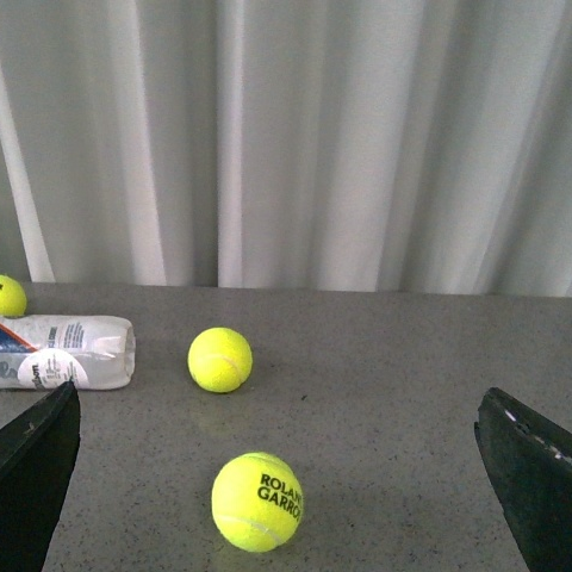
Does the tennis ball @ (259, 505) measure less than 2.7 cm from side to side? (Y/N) N
